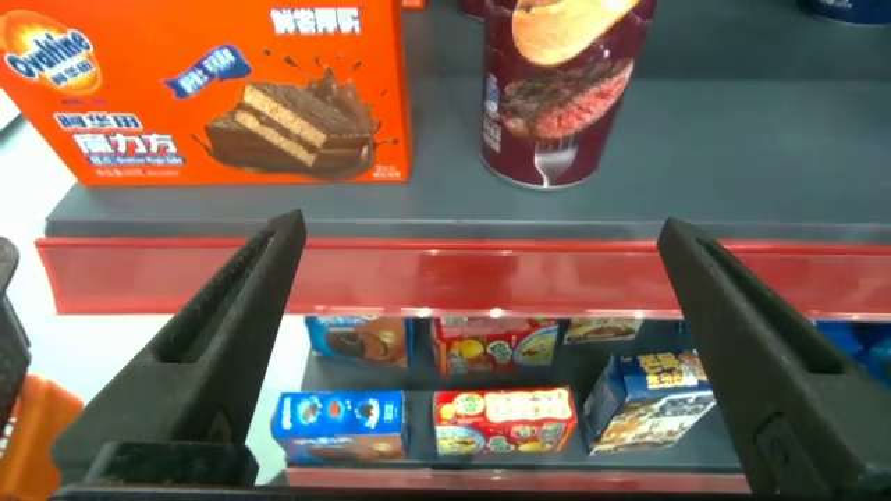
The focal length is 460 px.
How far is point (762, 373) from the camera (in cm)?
8.3
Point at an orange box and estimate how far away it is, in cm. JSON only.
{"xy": [192, 92], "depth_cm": 19.7}
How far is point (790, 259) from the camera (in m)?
0.208
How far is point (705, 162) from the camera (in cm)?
24.2
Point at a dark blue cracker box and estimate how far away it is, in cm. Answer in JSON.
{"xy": [336, 426], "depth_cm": 45.6}
